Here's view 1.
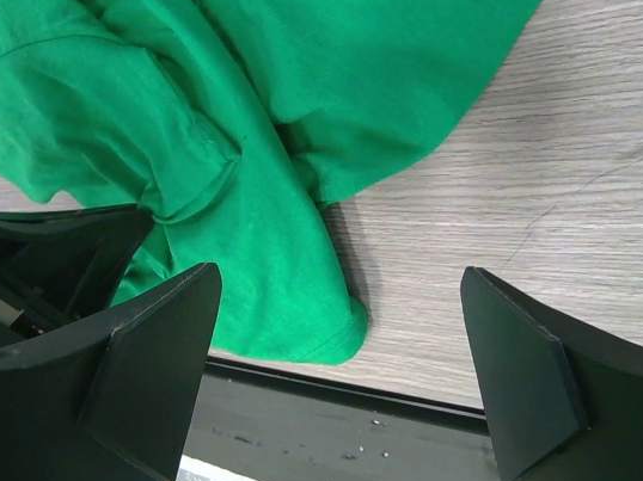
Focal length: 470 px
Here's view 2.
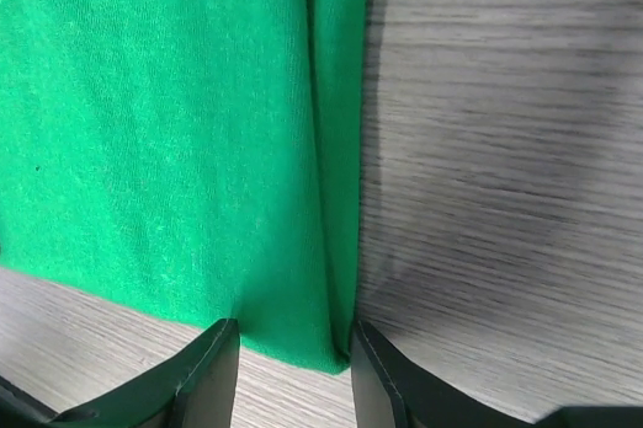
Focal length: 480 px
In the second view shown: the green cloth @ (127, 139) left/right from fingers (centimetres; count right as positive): -4.9
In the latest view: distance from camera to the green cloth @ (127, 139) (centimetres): 14.3
